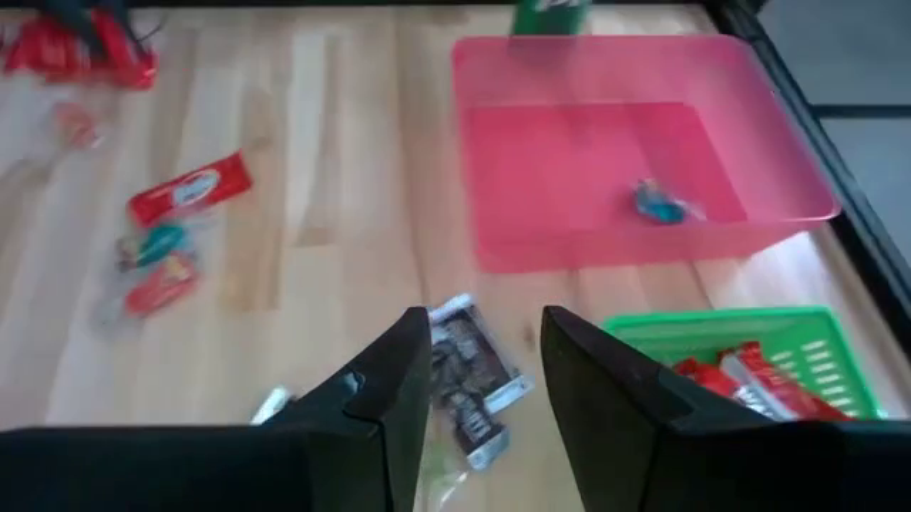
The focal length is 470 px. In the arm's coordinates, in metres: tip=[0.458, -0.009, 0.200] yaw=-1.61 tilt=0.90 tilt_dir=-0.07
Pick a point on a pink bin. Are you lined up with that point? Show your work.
Pink bin: pixel (595, 113)
Going straight down, the gripper lands at: (457, 454)
Offset right in the image ≈ 0.128 m
Offset up in the image ≈ 0.291 m
Image right, in the arm's axes = (cos(yaw), sin(yaw)) = (cos(-1.61), sin(-1.61)) = (-0.039, -0.999)
Image up, in the arm's axes = (-sin(yaw), cos(yaw)) = (0.999, -0.039)
Move = offset right * image right + offset up * image up = 0.128 * (-0.039, -0.999) + 0.291 * (0.999, -0.039) = (0.286, -0.139) m
Goal = tip + move = (0.458, -0.009) + (0.286, -0.139) = (0.744, -0.148) m
Distance to move = sqrt(0.286^2 + (-0.139)^2) = 0.318 m
Lined up (within 0.02 m)? 0.318 >= 0.02, so no
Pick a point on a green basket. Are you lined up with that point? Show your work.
Green basket: pixel (799, 334)
Going straight down, the gripper lands at: (457, 454)
Offset right in the image ≈ 0.222 m
Offset up in the image ≈ 0.068 m
Image right, in the arm's axes = (cos(yaw), sin(yaw)) = (cos(-1.61), sin(-1.61)) = (-0.039, -0.999)
Image up, in the arm's axes = (-sin(yaw), cos(yaw)) = (0.999, -0.039)
Move = offset right * image right + offset up * image up = 0.222 * (-0.039, -0.999) + 0.068 * (0.999, -0.039) = (0.059, -0.224) m
Goal = tip + move = (0.458, -0.009) + (0.059, -0.224) = (0.517, -0.233) m
Distance to move = sqrt(0.059^2 + (-0.224)^2) = 0.232 m
Lined up (within 0.02 m)? 0.232 >= 0.02, so no
